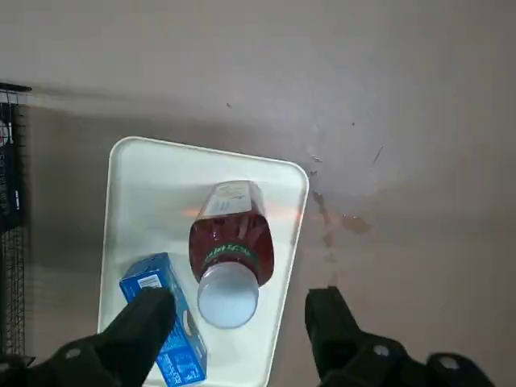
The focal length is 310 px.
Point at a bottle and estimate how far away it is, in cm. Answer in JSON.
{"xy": [231, 253], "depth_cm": 22.3}
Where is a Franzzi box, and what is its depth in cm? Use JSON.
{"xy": [181, 358], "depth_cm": 41.5}
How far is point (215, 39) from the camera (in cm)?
38.7
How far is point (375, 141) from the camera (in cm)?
42.6
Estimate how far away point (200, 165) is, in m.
0.42
